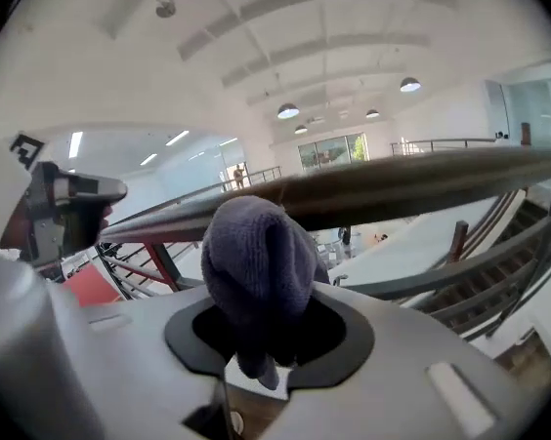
the spot at pixel (196, 92) depth (from camera) ... 208 cm
dist the spot at pixel (139, 186) to the spot at pixel (202, 156) ... 328 cm
range the spot at pixel (183, 97) to the spot at pixel (283, 162) ... 519 cm
